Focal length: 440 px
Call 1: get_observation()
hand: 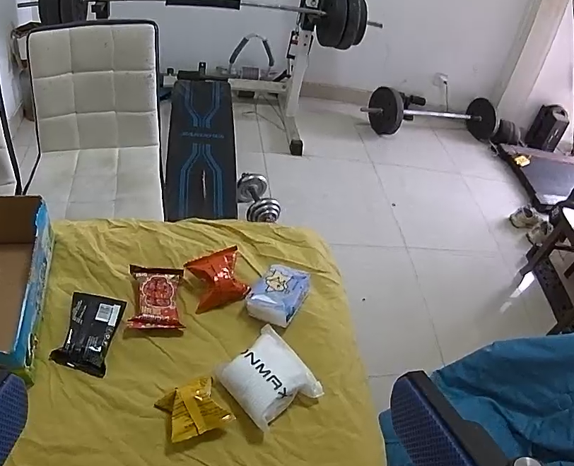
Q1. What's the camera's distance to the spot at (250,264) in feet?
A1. 2.3 feet

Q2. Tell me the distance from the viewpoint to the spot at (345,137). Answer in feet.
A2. 7.6 feet

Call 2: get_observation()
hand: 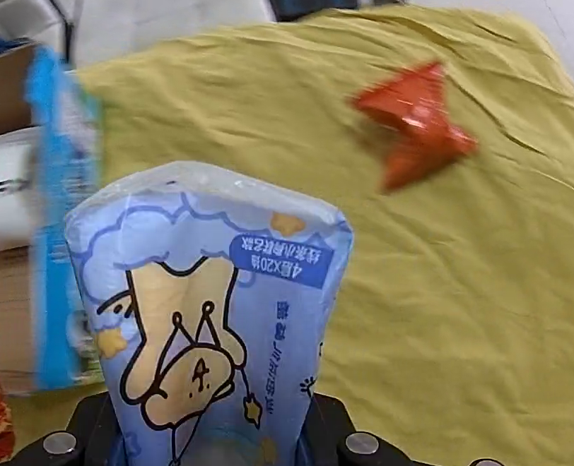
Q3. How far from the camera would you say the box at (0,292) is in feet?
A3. 1.1 feet

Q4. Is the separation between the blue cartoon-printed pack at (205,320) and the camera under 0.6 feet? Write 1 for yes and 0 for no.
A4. 1

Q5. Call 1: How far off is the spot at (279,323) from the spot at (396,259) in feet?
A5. 4.1 feet

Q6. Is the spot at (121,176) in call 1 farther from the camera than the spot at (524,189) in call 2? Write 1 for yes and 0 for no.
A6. 1

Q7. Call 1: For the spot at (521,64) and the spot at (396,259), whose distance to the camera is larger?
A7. the spot at (521,64)

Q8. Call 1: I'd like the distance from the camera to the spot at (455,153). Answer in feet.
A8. 8.1 feet

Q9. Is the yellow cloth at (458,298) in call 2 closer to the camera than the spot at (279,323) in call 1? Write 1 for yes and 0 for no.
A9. 1

